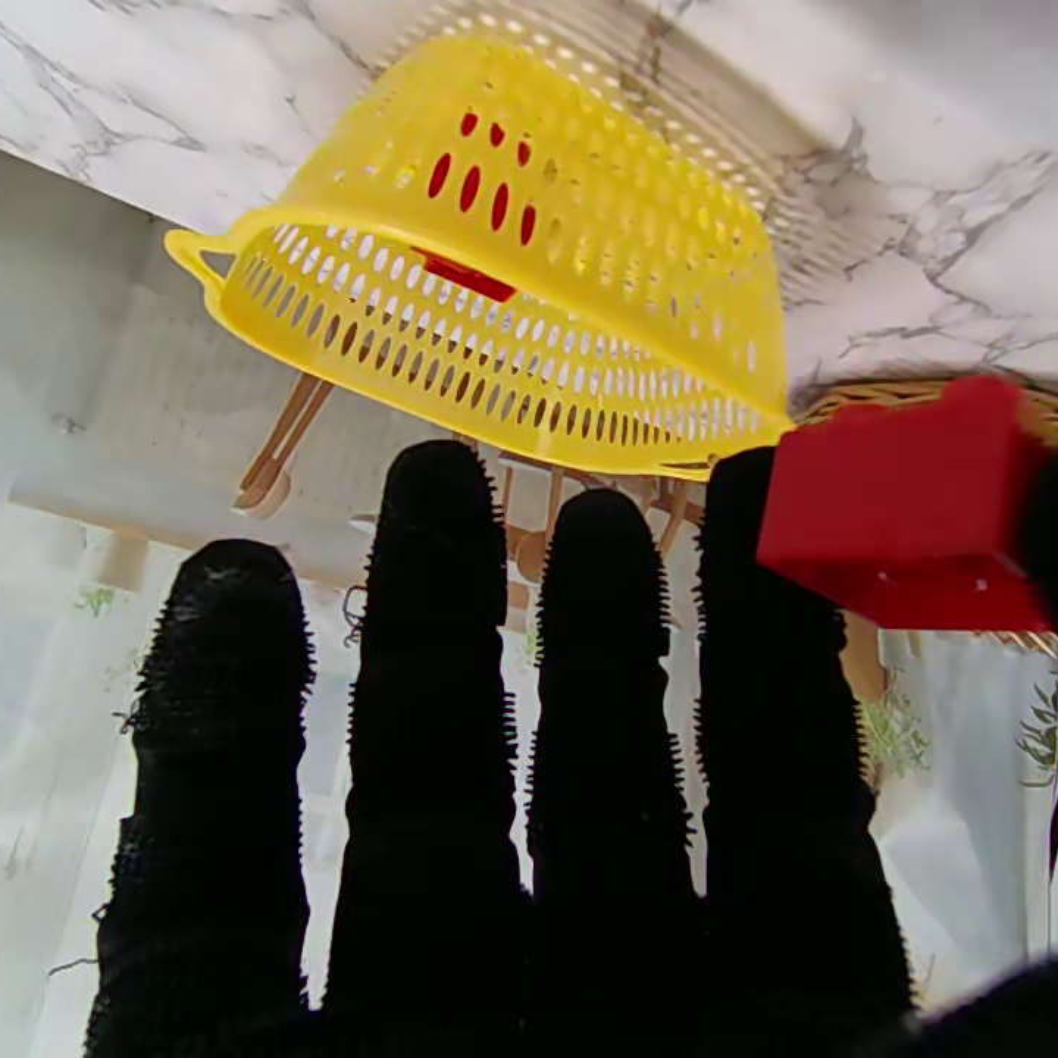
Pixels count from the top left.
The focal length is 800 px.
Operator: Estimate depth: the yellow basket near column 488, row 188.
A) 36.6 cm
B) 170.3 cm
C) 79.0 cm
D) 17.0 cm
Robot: D) 17.0 cm
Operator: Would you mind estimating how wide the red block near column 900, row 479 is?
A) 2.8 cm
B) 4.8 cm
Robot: A) 2.8 cm
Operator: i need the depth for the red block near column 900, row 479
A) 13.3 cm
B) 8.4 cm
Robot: B) 8.4 cm
